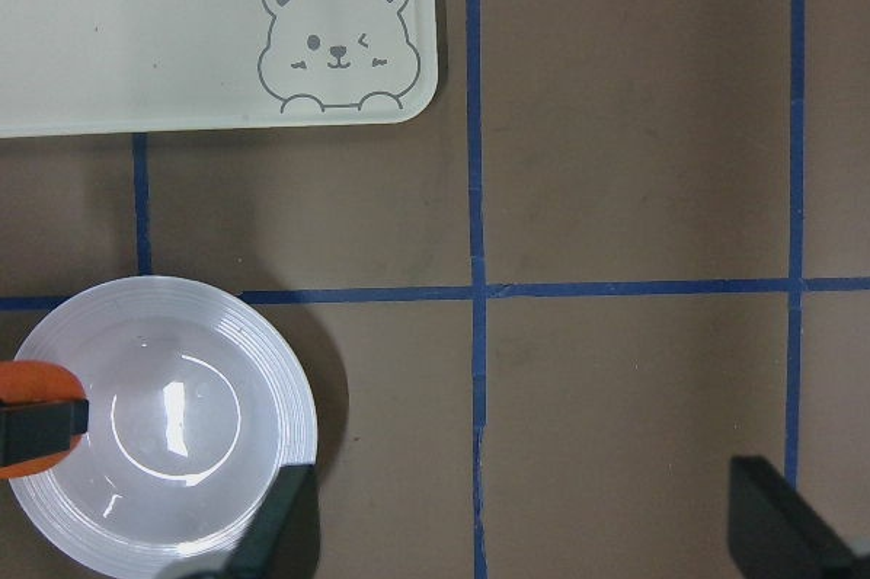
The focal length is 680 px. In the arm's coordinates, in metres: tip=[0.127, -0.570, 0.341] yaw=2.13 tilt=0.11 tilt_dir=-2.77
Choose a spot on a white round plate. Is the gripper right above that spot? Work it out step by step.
White round plate: at (198, 392)
Where the gripper would land: (477, 306)
Offset right in the image ~ -0.209 m
Offset up in the image ~ -0.058 m
Image right, in the arm's axes = (cos(yaw), sin(yaw)) = (cos(2.13), sin(2.13)) = (-0.531, 0.848)
Image up, in the arm's axes = (-sin(yaw), cos(yaw)) = (-0.848, -0.531)
Move = offset right * image right + offset up * image up = -0.209 * (-0.531, 0.848) + (-0.058) * (-0.848, -0.531) = (0.160, -0.146) m
Goal = tip + move = (0.127, -0.570) + (0.160, -0.146) = (0.287, -0.716) m
Length of the move = sqrt(0.160**2 + (-0.146)**2) = 0.217 m
Lined up (within 0.02 m)? 0.217 >= 0.02, so no
